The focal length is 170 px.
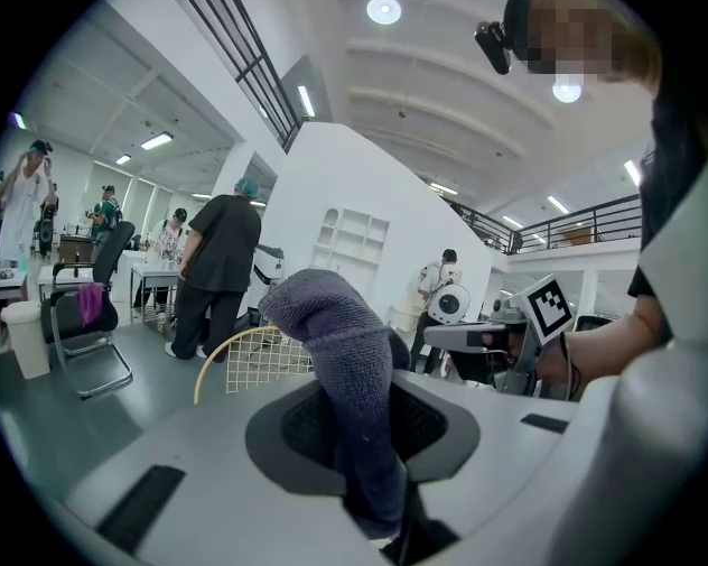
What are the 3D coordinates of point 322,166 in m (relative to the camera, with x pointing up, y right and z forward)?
(1.957, -0.542, 2.495)

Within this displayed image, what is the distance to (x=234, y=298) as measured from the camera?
4.150 feet

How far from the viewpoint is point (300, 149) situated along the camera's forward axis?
2550mm

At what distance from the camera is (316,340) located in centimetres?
7.3

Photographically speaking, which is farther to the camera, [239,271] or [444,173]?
[444,173]

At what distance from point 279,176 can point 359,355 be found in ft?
11.354

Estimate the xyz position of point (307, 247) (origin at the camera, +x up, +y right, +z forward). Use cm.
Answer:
(54.9, -71.1, 251.0)

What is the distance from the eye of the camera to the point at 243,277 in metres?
1.261

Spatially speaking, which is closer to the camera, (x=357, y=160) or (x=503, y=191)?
(x=357, y=160)

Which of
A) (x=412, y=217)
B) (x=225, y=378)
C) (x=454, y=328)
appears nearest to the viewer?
(x=454, y=328)

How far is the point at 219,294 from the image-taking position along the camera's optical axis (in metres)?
1.169

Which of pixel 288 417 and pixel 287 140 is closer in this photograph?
pixel 288 417

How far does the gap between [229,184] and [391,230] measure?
94.91 inches

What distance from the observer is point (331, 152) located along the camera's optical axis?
248.3cm

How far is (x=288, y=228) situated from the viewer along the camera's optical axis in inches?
100.32

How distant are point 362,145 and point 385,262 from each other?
2.114 m

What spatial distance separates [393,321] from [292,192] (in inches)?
101.36

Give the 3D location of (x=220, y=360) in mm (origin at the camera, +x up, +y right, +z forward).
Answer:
(-697, -1216, 1225)

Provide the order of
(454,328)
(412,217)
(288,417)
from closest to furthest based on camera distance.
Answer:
(288,417) → (454,328) → (412,217)

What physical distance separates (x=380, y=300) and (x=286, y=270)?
153.1cm

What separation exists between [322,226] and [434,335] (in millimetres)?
2477

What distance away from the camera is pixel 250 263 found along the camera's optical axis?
1.311m

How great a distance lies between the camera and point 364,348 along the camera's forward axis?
0.226 ft
